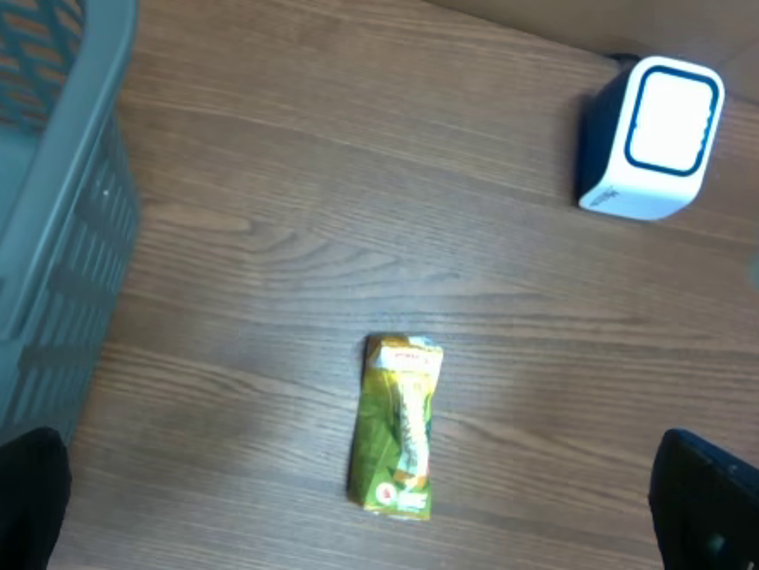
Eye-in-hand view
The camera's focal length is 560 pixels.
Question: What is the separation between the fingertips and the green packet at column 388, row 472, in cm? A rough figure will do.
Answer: 34 centimeters

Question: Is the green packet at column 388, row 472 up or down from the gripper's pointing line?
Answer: down

